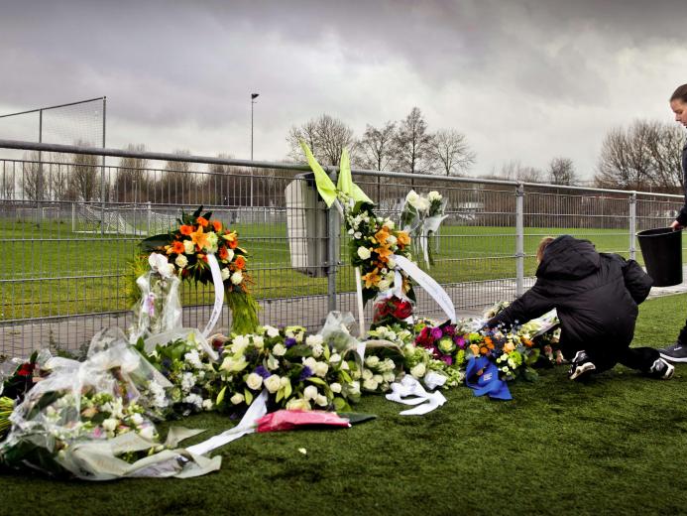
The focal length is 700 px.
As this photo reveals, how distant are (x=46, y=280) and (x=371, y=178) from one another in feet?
11.3

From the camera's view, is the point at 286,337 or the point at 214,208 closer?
the point at 286,337

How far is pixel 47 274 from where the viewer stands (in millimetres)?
4644

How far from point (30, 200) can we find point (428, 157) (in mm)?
39525

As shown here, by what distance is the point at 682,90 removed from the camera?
5.71 m

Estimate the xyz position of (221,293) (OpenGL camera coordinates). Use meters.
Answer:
(-0.78, -0.23, -4.45)

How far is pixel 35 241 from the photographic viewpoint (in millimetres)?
4523

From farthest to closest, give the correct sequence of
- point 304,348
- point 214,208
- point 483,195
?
point 483,195, point 214,208, point 304,348

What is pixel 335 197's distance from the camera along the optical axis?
5347 millimetres

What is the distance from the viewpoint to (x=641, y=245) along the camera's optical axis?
6214 millimetres

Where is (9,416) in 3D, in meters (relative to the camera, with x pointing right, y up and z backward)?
(-1.57, -0.74, -3.26)

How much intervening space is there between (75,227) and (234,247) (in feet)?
3.43

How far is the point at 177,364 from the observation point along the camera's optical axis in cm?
390

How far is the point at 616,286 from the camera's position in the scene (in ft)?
15.2

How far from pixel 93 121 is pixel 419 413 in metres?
16.7

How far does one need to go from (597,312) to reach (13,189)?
3.84 meters

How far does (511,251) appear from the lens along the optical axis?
7.70m

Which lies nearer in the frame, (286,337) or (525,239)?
(286,337)

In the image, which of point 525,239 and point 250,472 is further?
point 525,239

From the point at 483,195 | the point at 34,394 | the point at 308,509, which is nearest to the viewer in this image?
the point at 308,509

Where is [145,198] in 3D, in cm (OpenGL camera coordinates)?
(-138, 41, -483)

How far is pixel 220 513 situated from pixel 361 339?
227 centimetres

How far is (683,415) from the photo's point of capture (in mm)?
3930
